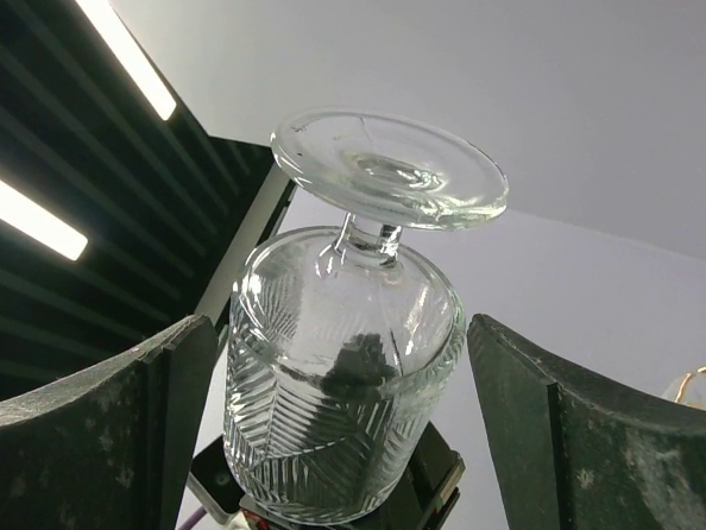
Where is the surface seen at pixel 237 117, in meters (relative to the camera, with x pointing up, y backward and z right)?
(0.329, -1.036, -0.258)

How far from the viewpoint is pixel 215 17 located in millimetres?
761

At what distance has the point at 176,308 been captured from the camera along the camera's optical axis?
9.105ft

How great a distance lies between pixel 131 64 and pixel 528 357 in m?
2.22

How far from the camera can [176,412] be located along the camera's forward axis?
0.383 ft

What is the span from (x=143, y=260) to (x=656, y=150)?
7.672 feet

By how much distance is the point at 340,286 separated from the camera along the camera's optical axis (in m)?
0.12

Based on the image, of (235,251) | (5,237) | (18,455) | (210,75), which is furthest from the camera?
(235,251)

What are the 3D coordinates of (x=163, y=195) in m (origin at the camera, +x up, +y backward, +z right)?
(0.360, -2.417, -0.983)

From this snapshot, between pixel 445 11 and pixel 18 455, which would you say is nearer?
pixel 18 455

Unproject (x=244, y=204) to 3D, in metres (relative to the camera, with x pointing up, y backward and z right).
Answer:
(0.400, -3.127, -0.727)

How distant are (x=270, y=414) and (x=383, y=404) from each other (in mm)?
31

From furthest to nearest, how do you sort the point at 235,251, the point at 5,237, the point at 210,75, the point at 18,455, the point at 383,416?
the point at 235,251 → the point at 5,237 → the point at 210,75 → the point at 383,416 → the point at 18,455

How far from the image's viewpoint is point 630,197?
79.0cm

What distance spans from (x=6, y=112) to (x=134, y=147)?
0.60 metres

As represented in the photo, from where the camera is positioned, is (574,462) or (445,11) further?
(445,11)

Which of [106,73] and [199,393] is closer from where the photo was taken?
[199,393]

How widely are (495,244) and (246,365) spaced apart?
88.6 centimetres

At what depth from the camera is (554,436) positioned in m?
0.08

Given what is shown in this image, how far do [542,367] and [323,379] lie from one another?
5.0 cm

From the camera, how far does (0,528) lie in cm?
6.4

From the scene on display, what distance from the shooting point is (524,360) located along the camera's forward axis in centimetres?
10.0

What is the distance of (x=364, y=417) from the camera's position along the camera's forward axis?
0.394ft
